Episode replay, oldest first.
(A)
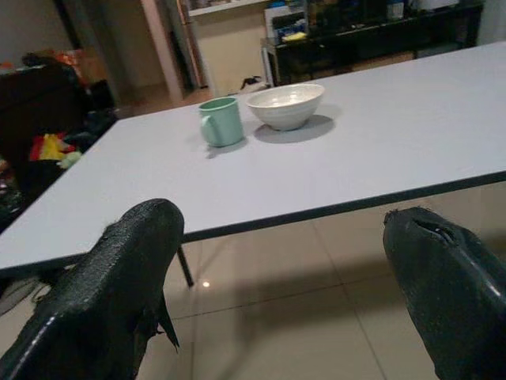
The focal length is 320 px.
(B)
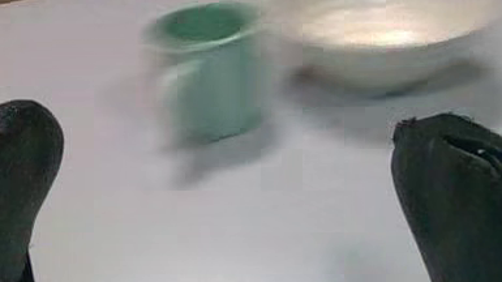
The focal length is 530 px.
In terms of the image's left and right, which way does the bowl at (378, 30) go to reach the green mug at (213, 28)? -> left
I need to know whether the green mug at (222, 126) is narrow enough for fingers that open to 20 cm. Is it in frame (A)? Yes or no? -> Yes
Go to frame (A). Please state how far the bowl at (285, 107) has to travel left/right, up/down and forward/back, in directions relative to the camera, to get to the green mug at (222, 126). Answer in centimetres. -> 11.1 left; 2.7 down; 2.6 forward
